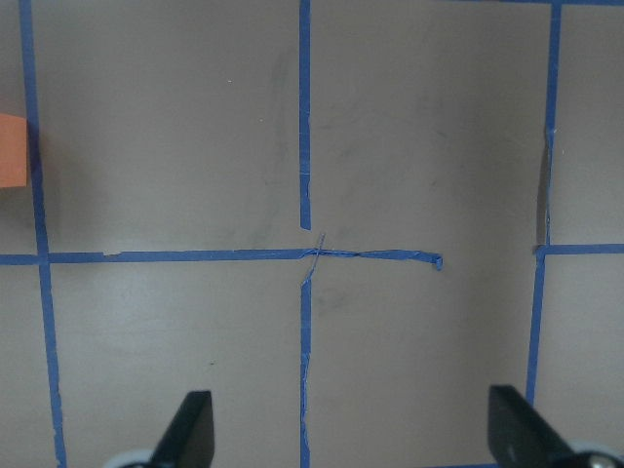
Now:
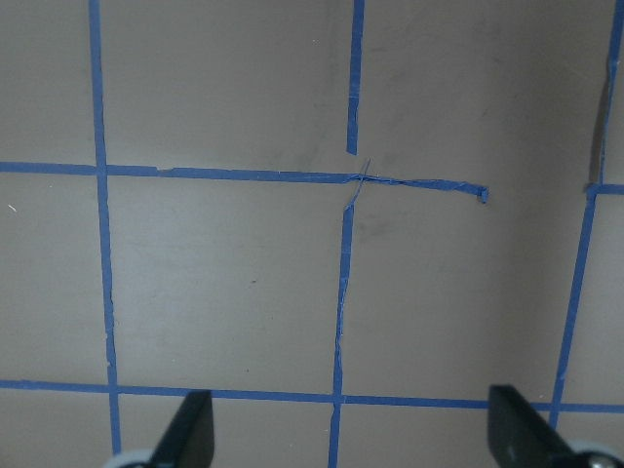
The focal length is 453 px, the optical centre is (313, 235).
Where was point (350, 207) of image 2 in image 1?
[307, 282]
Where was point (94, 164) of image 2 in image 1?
[35, 253]
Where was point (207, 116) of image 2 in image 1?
[155, 198]
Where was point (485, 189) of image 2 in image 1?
[439, 257]
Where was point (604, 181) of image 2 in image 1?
[552, 243]
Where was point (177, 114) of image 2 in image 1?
[124, 198]
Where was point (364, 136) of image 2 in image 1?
[317, 212]
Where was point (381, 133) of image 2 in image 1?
[334, 207]
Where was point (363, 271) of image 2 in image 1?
[324, 345]
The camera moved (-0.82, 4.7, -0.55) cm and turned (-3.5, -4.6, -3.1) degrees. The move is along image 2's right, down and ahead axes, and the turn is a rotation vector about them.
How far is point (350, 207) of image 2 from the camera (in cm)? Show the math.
In image 1: (307, 282)
Lens distortion: small
With the camera's turn undone = (307, 282) rotated by (3.5, 4.6, 3.1) degrees = (342, 255)
Disparity in y = 255 - 207 = 48 px
Pixels from centre = 255 - 235 = 20 px
Depth = (focal length × move down - pixels from centre × move ahead) / disparity = (453 × 4.7 - 20 × (-0.55)) / 48 = (2129.1 - (-11)) / 48 = 2140.1 / 48 = 44.6 cm
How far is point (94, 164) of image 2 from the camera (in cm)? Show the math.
In image 1: (35, 253)
Lens distortion: small
With the camera's turn undone = (35, 253) rotated by (3.5, 4.6, 3.1) degrees = (83, 212)
Disparity in y = 212 - 164 = 48 px
Pixels from centre = 212 - 235 = -23 px
Depth = (focal length × move down - pixels from centre × move ahead) / disparity = (453 × 4.7 - (-23) × (-0.55)) / 48 = (2129.1 - 12.65) / 48 = 2116.45 / 48 = 44.1 cm
